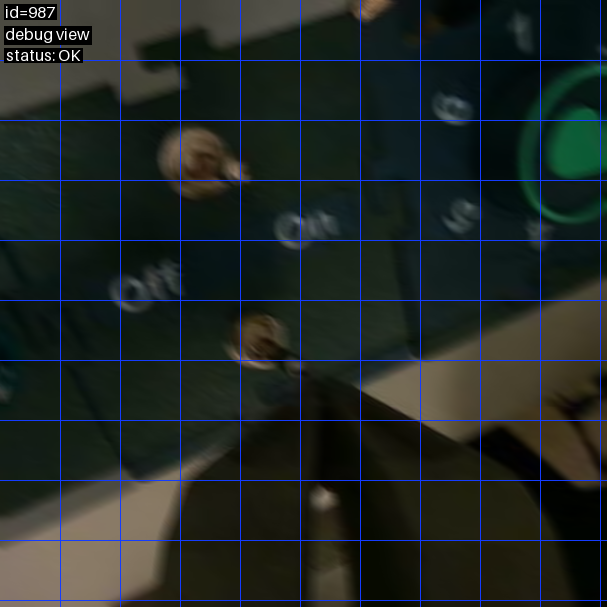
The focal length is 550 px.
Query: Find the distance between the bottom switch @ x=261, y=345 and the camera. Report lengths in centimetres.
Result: 15.9 cm.
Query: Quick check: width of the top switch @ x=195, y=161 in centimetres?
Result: 1.7 cm.
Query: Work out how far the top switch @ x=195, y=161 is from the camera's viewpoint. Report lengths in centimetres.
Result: 13.7 cm.
